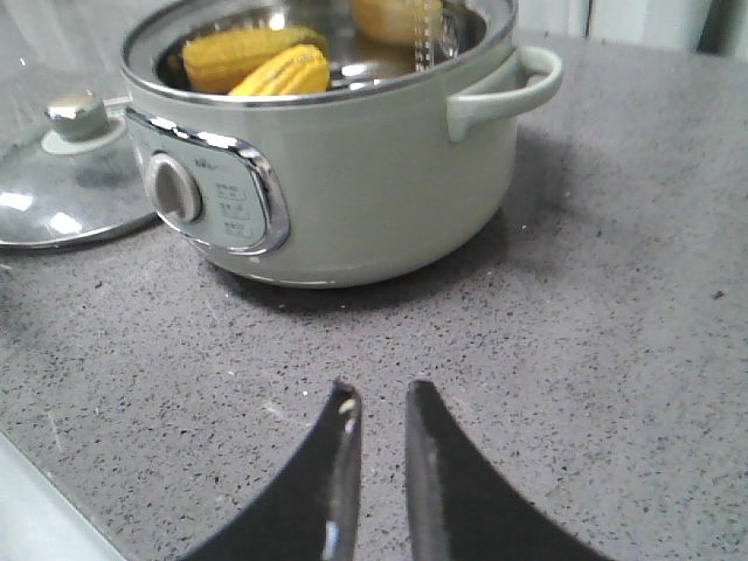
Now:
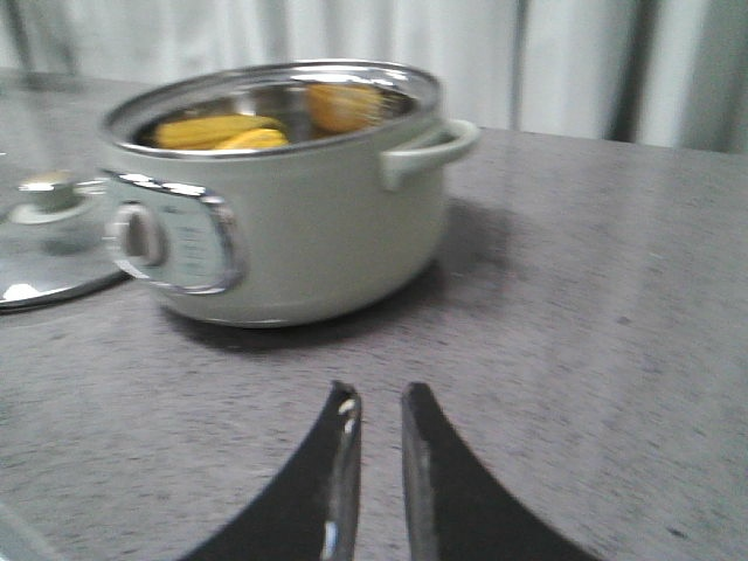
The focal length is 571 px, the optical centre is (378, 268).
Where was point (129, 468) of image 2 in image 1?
[178, 444]
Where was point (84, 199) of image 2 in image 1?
[115, 124]
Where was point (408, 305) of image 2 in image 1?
[469, 263]
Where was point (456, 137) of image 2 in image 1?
[536, 73]
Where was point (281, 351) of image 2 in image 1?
[331, 314]
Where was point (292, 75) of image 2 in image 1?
out of view
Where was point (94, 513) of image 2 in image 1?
[144, 494]
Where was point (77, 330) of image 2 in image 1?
[118, 277]
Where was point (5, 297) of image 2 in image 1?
[40, 237]
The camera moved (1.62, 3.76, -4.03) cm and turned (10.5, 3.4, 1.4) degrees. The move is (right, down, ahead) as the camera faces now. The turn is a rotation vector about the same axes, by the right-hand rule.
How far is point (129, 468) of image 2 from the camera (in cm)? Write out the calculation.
Same point in image 1: (178, 444)
Lens distortion: small
With the camera's turn undone = (178, 444) rotated by (-10.5, -3.4, -1.4) degrees = (127, 579)
Disparity in y = 579 - 468 = 111 px
Pixels from centre = 579 - 268 = 311 px
Depth = (focal length * move down - pixels from centre * move ahead) / disparity = (571 * 3.76 - 311 * (-4.03)) / 111 = (2146.96 - (-1253.33)) / 111 = 3400.29 / 111 = 30.6 cm
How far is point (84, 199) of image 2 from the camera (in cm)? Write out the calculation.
Same point in image 1: (115, 124)
Lens distortion: small
With the camera's turn undone = (115, 124) rotated by (-10.5, -3.4, -1.4) degrees = (79, 236)
Disparity in y = 236 - 199 = 37 px
Pixels from centre = 236 - 268 = -32 px
Depth = (focal length * move down - pixels from centre * move ahead) / disparity = (571 * 3.76 - (-32) * (-4.03)) / 37 = (2146.96 - 128.96) / 37 = 2018 / 37 = 54.5 cm
